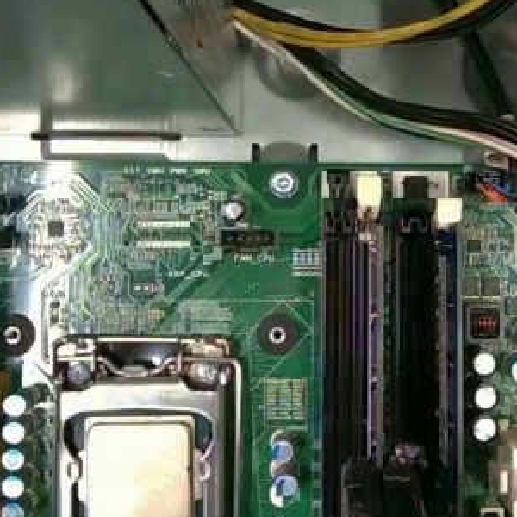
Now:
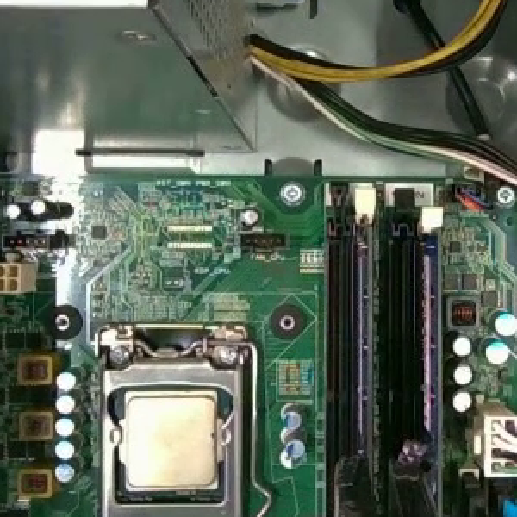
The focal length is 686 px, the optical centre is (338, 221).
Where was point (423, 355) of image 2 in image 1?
[438, 374]
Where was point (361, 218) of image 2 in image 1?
[364, 211]
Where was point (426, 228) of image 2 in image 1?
[442, 223]
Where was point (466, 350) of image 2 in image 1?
[488, 368]
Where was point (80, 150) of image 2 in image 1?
[35, 133]
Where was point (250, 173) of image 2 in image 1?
[234, 159]
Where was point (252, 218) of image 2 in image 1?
[235, 211]
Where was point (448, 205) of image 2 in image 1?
[467, 197]
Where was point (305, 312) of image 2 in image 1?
[299, 323]
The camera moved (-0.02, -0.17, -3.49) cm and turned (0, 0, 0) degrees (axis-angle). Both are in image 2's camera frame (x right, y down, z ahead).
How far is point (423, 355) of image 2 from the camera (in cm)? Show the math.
Same point in image 1: (438, 374)
Lens distortion: small
Without the rotation = (438, 374) rotated by (0, 0, 0) degrees = (438, 374)
Shift in y = 374 - 355 = 19 px
Pixels from centre = 374 - 221 = 153 px
Depth = (focal length * move down - pixels from centre * move ahead) / shift = (686 * (-0.17) - 153 * (-3.49)) / 19 = (-116.62 - (-533.97)) / 19 = 417.35 / 19 = 22.0 cm
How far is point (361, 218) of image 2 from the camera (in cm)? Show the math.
Same point in image 1: (364, 211)
Lens distortion: small
Without the rotation = (364, 211) rotated by (0, 0, 0) degrees = (364, 211)
Shift in y = 211 - 218 = -7 px, too small to triangulate
Depth: about 22.1 cm
